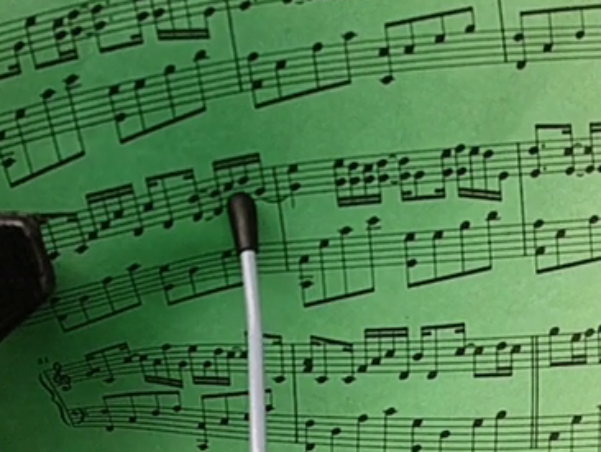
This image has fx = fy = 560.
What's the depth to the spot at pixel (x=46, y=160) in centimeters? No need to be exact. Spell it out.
ten centimetres

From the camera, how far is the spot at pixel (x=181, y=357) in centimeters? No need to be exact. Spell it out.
twelve centimetres

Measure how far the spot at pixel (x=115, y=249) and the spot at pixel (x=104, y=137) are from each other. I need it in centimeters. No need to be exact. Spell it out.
two centimetres

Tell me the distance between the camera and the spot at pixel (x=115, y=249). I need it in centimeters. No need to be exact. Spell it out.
ten centimetres

